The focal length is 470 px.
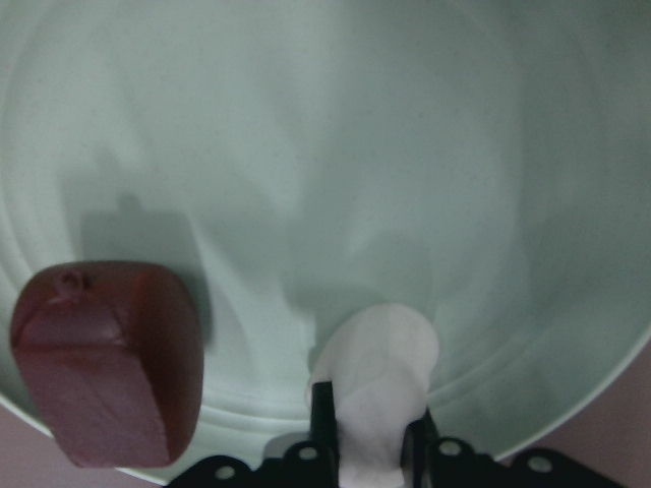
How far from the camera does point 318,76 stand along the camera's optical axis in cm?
11.3

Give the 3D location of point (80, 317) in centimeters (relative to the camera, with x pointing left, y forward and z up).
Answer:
(5.6, 10.6, -1.6)

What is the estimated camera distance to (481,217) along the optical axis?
13.5 cm

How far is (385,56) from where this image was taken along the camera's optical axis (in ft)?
0.362

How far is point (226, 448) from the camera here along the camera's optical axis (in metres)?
0.172

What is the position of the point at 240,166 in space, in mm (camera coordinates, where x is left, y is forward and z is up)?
(23, 125, 21)

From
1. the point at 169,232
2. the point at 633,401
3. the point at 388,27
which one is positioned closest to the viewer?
the point at 388,27

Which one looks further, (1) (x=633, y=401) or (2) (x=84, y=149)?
(1) (x=633, y=401)

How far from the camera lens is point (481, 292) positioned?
0.490 ft

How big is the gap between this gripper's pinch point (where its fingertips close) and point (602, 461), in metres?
0.127

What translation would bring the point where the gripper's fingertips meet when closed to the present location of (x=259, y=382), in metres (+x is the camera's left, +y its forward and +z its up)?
(0.037, 0.008, 0.008)

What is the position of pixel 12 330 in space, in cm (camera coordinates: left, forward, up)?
(7.2, 10.7, -1.9)

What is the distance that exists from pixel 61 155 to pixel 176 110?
1.31 inches

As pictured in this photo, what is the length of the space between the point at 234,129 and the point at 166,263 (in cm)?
4.8

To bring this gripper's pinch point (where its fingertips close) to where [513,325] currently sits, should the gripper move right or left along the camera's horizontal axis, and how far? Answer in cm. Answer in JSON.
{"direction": "right", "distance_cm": 4.8}

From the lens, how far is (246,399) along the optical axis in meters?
0.172

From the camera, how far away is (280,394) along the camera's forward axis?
0.562ft

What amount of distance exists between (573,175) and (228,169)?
3.55 inches

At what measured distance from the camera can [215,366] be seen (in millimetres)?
165

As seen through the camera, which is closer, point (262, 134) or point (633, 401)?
point (262, 134)

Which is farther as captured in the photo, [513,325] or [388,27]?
[513,325]

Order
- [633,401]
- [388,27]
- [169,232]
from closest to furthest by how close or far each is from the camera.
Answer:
[388,27]
[169,232]
[633,401]

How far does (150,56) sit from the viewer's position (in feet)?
0.358

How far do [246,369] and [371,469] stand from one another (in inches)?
2.16

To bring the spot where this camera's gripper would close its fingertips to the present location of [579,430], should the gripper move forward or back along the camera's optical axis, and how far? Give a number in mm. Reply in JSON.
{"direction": "forward", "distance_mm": 37}

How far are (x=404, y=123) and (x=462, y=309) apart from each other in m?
0.066

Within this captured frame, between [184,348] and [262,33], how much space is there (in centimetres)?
8.2
